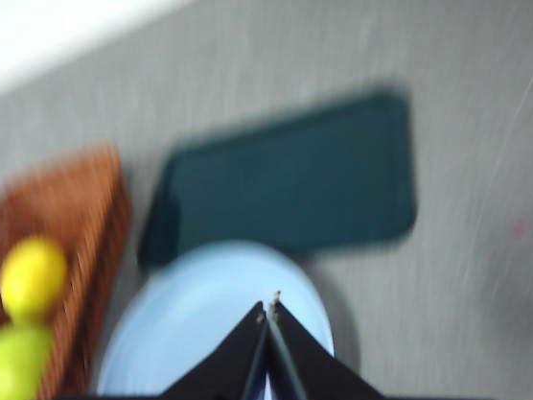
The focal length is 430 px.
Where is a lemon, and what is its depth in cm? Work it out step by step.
Position in the image: (34, 269)
Endpoints: (11, 317), (50, 239)
Size in pixels = √((50 − 11)² + (317 − 239)²) = 87 px
Physical size ≈ 8.4 cm
Distance = focal length × physical size ÷ size in pixels = 430 × 8.4 ÷ 87 = 41.5 cm
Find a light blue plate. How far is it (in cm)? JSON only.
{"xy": [189, 306], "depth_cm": 37.2}
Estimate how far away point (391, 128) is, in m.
0.361
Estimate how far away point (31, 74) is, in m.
0.840
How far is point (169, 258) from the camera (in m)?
0.412
